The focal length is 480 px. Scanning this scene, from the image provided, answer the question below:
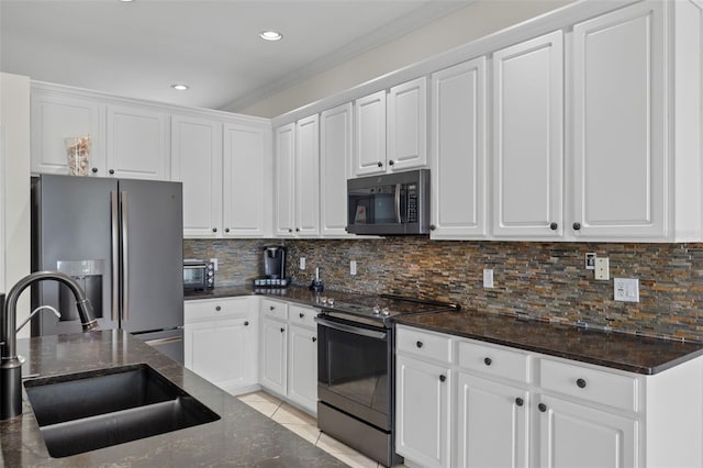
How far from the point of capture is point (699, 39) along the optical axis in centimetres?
210

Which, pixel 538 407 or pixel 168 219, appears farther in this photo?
pixel 168 219

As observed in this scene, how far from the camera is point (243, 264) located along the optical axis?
484 cm

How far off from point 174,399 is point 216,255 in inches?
128

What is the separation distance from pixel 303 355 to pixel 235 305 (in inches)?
33.8

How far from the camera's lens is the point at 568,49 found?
230 cm

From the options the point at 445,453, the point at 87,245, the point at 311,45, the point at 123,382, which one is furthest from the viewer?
the point at 311,45

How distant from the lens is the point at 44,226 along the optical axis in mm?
3092

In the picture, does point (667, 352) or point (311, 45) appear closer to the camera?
point (667, 352)

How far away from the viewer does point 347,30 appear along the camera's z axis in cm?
367

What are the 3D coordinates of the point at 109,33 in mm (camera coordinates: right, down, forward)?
(-1857, -1537, 3717)

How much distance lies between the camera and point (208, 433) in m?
1.15

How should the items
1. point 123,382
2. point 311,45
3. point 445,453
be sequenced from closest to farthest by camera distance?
point 123,382, point 445,453, point 311,45

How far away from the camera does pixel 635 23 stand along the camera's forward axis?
207cm

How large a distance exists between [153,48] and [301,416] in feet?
10.5

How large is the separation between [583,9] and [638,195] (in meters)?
0.89

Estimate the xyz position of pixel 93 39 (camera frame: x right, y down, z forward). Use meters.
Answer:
(-2.03, -1.54, 3.82)

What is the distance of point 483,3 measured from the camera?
3.04 meters

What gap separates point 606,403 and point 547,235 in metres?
0.84

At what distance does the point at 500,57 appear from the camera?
259 centimetres

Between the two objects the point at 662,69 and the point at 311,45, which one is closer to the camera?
the point at 662,69

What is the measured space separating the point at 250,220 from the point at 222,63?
4.70ft

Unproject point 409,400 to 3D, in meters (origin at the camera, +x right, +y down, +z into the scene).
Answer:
(0.32, 0.93, 2.71)
